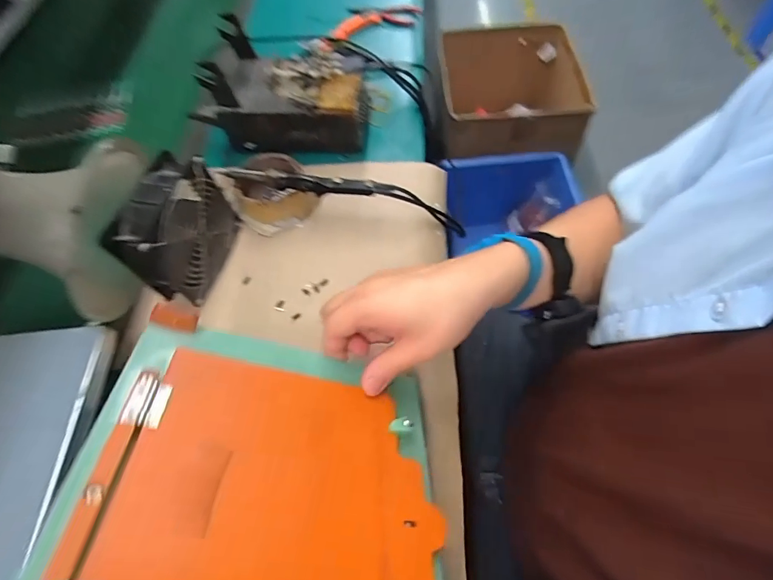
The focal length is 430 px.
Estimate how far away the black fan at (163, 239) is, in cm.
44.3
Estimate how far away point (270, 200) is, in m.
0.50
